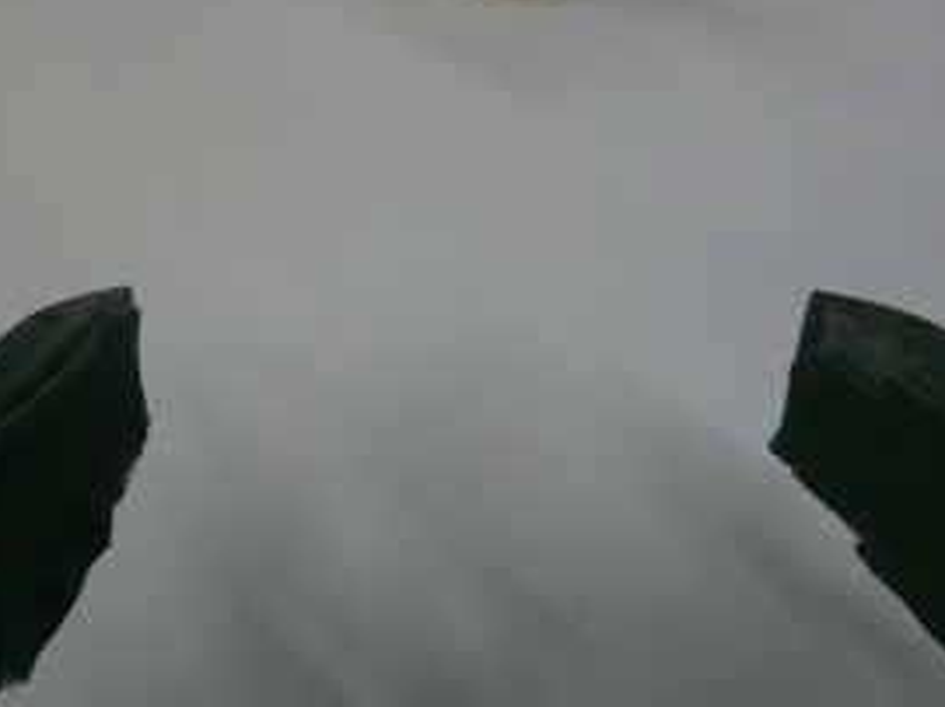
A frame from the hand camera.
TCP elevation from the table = 4cm
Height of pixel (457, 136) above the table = 0cm
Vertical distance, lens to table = 13cm
